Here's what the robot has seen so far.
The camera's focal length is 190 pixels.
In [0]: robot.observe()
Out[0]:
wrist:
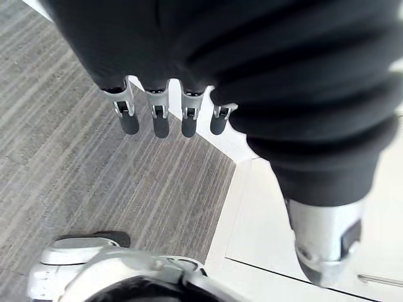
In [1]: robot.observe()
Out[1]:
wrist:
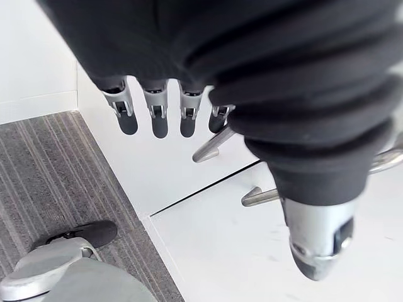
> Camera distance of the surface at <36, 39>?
0.366 meters
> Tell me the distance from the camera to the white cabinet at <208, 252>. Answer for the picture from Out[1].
0.395 meters
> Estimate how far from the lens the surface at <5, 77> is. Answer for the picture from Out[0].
0.491 meters
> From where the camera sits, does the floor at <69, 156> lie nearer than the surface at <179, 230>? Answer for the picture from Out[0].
Yes
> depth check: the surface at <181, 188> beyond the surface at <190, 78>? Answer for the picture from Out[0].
Yes
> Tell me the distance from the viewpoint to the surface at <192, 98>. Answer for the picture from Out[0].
0.141 meters
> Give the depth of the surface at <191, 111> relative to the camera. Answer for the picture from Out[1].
0.152 meters
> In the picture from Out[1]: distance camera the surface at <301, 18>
0.035 meters
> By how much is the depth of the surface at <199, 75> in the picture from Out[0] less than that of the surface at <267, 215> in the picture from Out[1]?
0.154 meters
